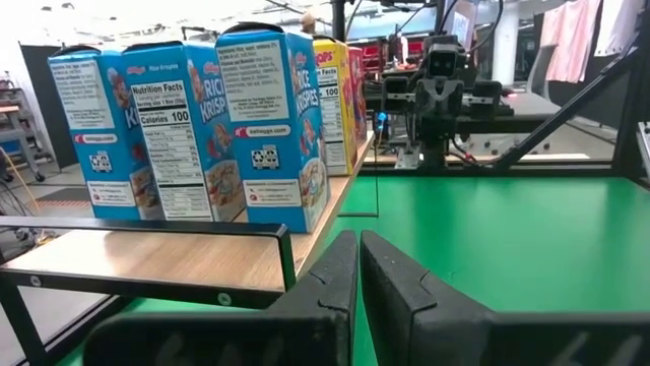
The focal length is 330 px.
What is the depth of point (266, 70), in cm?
17.4
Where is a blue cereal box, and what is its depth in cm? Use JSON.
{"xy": [265, 55], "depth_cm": 17.1}
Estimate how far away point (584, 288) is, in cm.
34.3
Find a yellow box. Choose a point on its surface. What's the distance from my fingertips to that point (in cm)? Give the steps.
Where the fingertips would meet: at (358, 243), depth ~ 11.0 cm
Yellow box: at (332, 61), depth ~ 27.8 cm
Forward = object depth - fingertip depth = 27.8 - 11.0 = 16.8 cm
Right of the fingertips ~ -0.6 cm
Down from the fingertips ~ -12.5 cm
Distance = sqrt(forward**2 + right**2 + down**2) = sqrt(16.8**2 + (-0.6)**2 + (-12.5)**2) = 20.9 cm
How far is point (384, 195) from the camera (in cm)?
64.5
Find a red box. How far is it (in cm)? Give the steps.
Position in the image: (358, 59)
Opposite edges: (355, 47), (360, 143)
Size in pixels = sqrt((360 - 355)**2 + (143 - 47)**2) = 96 px
Actual size ~ 11.5 cm
Distance from the camera = focal length * actual size / size in pixels = 330 * 11.5 / 96 = 39.5 cm
